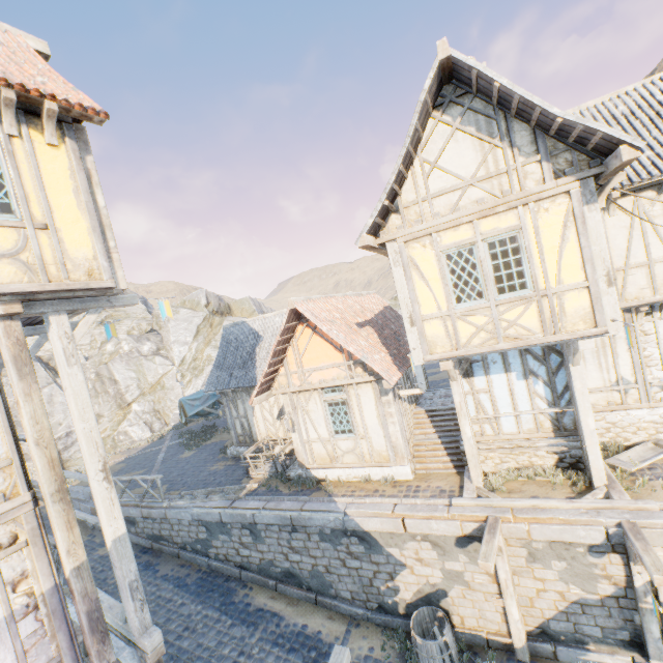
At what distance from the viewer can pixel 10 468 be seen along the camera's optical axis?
4852mm

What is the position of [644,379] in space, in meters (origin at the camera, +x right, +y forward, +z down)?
(8.77, 9.27, 1.35)

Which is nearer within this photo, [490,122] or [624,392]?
[490,122]

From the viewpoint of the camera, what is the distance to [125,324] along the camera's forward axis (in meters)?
39.1

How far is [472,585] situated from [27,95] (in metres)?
13.2

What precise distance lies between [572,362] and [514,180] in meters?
4.27

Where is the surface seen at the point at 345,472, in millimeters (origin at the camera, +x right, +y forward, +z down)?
(477, 11305, 4822)

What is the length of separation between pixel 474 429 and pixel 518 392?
165 centimetres

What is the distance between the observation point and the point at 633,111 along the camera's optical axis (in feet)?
30.1

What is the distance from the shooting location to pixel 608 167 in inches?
233

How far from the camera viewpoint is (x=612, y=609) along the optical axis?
280 inches

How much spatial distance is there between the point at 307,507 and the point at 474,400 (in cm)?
594

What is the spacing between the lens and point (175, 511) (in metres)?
12.2

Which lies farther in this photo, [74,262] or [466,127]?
[466,127]

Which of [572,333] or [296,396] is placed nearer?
[572,333]

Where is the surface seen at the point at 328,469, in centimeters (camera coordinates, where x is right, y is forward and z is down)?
(-9, 1162, 485)

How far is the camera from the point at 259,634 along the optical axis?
30.9 ft

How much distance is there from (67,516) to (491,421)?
384 inches

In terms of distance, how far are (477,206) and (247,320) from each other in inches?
519

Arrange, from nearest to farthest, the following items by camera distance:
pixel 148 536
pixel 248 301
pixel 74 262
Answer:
pixel 74 262 → pixel 148 536 → pixel 248 301

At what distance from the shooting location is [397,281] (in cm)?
799

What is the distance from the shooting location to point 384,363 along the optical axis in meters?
9.93

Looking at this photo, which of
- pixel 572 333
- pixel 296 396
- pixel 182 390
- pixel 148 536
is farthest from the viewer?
pixel 182 390
